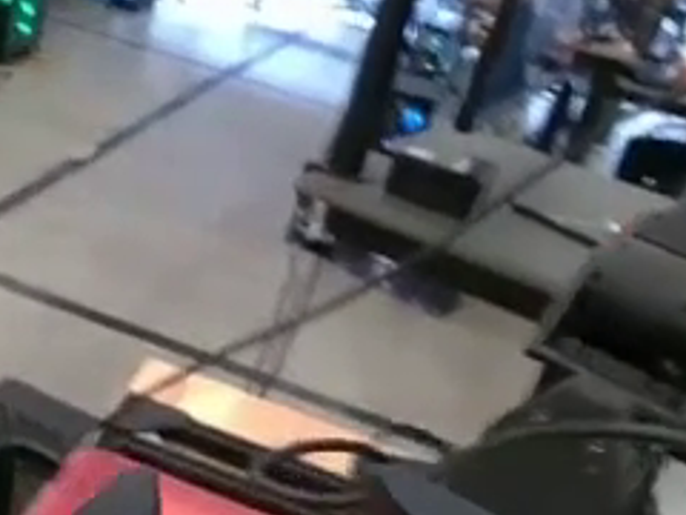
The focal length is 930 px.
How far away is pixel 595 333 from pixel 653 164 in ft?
10.01

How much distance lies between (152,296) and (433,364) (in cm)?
94.8

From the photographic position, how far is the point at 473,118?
3.344 ft

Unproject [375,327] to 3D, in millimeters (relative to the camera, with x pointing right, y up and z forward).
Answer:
(101, -245, 3265)

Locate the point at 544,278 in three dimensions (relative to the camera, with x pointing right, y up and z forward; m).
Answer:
(0.213, -0.026, 1.070)

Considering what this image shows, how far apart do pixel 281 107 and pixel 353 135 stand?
419.8 cm

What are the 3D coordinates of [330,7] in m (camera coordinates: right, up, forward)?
(-0.103, 1.459, 5.652)

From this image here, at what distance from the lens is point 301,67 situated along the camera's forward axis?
5.78 metres

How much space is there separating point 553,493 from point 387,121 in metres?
0.84

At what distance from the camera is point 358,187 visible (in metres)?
1.17

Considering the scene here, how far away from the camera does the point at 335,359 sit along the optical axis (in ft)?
9.74

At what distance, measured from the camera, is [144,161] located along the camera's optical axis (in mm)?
4060

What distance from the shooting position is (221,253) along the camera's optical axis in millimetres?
3408

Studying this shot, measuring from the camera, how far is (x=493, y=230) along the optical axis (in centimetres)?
116.2

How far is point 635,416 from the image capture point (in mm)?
407

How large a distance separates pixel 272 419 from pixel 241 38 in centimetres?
520.4

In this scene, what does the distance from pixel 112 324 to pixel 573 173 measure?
5.364 feet

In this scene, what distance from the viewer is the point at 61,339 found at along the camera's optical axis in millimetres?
2546
